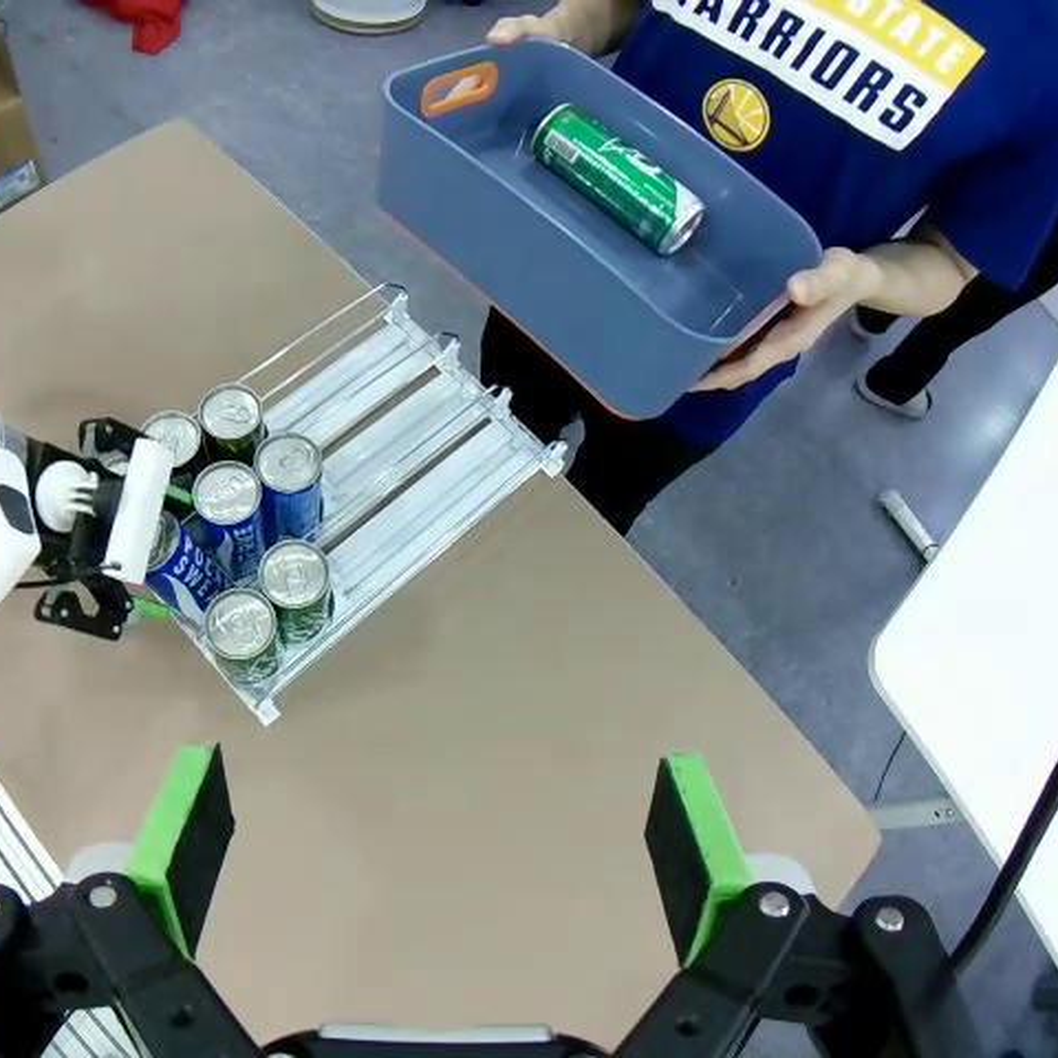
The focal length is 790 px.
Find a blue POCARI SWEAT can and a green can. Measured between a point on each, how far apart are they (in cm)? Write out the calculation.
Blue POCARI SWEAT can: at (230, 527), depth ≈ 57.2 cm
Green can: at (571, 144), depth ≈ 52.0 cm
Offset in the image plane ≈ 37.6 cm
Depth offset = 57.2 - 52.0 = 5.2 cm
Straight-line distance = sqrt(offset in the image plane^2 + depth offset^2) = sqrt(37.6^2 + 5.2^2) = 38.0 cm
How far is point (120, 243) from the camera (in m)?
0.813
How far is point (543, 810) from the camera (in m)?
0.660
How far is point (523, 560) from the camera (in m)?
0.735
